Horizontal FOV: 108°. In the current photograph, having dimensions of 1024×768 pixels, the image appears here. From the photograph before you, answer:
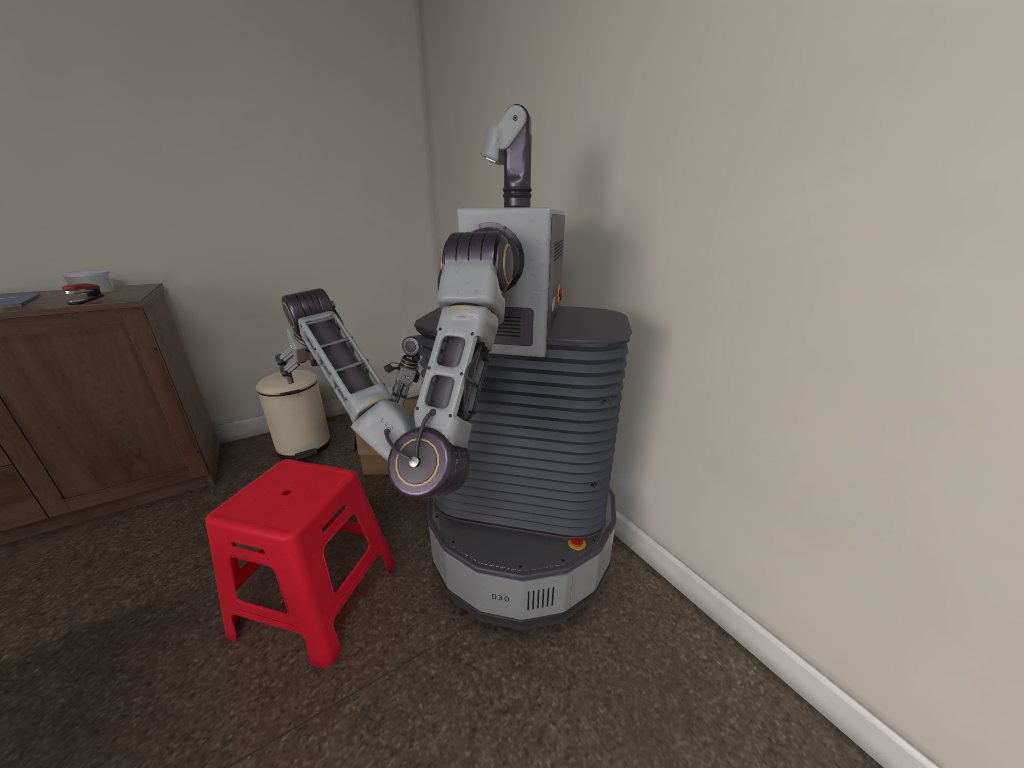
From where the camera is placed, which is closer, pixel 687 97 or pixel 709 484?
pixel 687 97

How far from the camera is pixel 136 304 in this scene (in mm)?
1249

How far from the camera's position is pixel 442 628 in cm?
104.7

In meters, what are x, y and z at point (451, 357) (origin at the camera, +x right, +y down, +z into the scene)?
(-0.097, -0.042, 0.591)

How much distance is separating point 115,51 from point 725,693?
2750 mm

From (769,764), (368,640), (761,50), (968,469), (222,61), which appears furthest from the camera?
(222,61)

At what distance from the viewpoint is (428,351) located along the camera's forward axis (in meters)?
0.89

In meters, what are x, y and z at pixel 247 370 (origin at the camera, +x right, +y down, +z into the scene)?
(-1.326, -0.068, 1.853)

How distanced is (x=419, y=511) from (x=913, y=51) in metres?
1.66

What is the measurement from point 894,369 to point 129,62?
2428 millimetres

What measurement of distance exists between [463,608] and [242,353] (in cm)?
161.3

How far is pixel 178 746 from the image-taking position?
2.664 feet

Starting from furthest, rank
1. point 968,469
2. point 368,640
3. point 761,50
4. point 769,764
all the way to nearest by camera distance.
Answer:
1. point 368,640
2. point 769,764
3. point 761,50
4. point 968,469

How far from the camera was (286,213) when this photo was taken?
1.72 metres

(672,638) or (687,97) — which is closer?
(687,97)

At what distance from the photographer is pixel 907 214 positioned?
0.59 meters

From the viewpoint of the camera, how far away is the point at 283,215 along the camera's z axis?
5.636 feet

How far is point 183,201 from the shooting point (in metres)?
1.52

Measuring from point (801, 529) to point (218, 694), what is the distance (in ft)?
4.70

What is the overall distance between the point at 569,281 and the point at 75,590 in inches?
72.90

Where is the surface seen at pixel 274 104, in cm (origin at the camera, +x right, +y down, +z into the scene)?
(-100.9, -118.7, 157.1)

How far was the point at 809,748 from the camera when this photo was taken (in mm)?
814

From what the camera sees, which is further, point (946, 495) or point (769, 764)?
point (769, 764)
